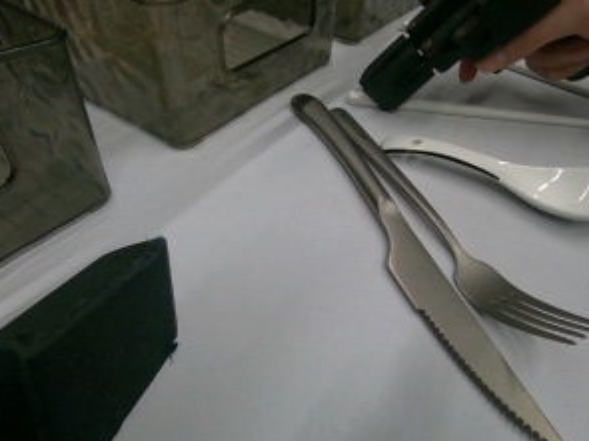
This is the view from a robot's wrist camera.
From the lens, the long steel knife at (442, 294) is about 7 inches away.
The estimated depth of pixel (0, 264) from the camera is 7 inches.
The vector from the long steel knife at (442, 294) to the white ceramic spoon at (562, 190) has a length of 4 inches.
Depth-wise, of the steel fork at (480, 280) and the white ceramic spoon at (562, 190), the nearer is the steel fork.
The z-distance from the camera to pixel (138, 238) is 8 inches.
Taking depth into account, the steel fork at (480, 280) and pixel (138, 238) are 6 inches apart.
